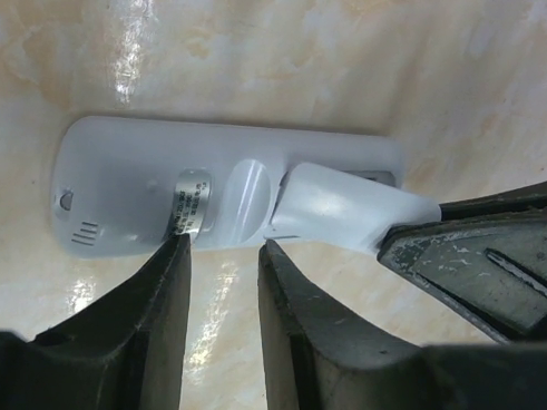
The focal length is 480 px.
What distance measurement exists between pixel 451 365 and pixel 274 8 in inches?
5.52

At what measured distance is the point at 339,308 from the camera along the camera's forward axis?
9.6 centimetres

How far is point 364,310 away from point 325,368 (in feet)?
0.804

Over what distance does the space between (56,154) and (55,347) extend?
0.269 ft

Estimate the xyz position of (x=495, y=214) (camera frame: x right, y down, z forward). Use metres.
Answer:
(0.077, 0.003, 0.178)

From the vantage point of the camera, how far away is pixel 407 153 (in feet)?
0.776

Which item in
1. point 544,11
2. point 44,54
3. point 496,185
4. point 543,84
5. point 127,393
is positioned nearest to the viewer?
point 127,393

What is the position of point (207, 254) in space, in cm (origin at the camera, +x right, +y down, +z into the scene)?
(-2.7, 2.0, 19.2)

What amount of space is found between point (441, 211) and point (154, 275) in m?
0.118

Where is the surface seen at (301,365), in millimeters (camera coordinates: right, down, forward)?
(4, 22, 69)

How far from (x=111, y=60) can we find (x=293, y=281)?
0.079m

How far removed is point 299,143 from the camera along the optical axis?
6.88 inches

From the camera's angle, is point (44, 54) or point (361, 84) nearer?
point (44, 54)

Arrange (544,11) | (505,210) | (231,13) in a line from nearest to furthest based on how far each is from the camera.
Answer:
(231,13)
(505,210)
(544,11)

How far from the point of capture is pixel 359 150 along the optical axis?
0.646 ft

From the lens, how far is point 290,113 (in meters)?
0.180

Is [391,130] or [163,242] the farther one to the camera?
[391,130]

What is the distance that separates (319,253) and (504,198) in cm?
8.4

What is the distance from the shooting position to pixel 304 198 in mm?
167

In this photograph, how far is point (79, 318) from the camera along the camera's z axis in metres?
0.083

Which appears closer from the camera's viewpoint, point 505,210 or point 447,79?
point 505,210

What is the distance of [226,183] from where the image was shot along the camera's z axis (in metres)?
0.150

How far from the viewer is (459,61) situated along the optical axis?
8.84 inches
